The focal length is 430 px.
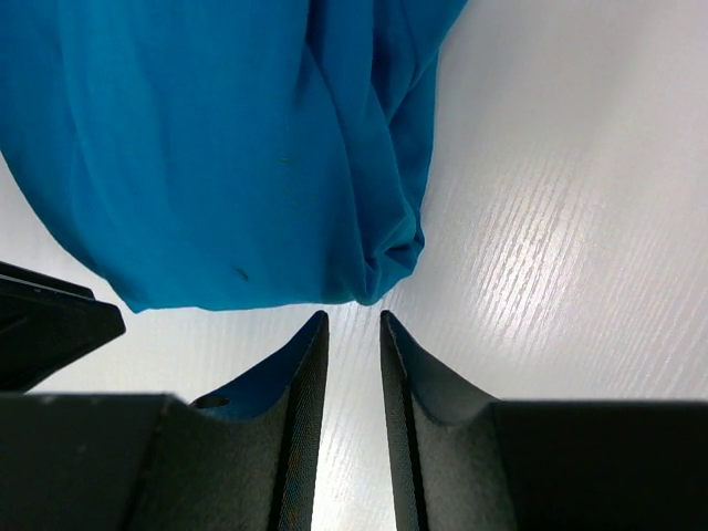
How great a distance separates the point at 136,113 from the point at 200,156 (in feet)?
0.080

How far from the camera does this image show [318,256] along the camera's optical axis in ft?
0.490

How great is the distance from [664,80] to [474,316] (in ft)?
0.409

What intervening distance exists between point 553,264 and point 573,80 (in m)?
0.078

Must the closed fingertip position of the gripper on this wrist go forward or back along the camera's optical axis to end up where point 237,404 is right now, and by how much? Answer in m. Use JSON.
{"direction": "back", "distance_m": 0.075}

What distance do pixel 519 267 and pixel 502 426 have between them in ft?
0.583

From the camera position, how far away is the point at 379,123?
0.143 m

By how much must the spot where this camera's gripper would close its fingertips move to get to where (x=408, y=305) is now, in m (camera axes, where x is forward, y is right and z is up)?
(0.065, 0.025, -0.003)

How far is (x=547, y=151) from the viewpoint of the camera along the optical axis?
18.5cm

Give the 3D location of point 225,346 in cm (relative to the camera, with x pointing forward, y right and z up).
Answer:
(23.9, -7.4, -4.5)

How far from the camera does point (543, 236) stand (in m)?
0.195

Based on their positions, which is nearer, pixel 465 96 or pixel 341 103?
pixel 341 103

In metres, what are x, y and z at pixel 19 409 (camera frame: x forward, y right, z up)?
(0.034, -0.027, -0.012)

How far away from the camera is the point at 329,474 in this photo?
0.252 m

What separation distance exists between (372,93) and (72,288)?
0.137 meters

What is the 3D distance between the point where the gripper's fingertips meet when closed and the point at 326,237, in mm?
28

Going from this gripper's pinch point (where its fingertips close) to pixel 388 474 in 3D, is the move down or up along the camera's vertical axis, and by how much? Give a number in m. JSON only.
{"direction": "down", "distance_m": 0.102}

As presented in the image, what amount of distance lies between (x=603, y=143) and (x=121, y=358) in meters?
0.275

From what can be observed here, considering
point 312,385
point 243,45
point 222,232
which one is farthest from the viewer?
point 222,232

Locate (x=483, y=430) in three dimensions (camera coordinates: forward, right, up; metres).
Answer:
(0.039, 0.011, -0.015)

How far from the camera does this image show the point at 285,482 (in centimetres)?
6.6

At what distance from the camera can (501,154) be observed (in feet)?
0.619

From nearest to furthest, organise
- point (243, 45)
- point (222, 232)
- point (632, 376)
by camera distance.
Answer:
1. point (243, 45)
2. point (222, 232)
3. point (632, 376)

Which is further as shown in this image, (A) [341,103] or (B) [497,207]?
(B) [497,207]

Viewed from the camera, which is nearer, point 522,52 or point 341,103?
point 341,103

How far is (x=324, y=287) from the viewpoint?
0.155 m

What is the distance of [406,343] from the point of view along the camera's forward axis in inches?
4.48
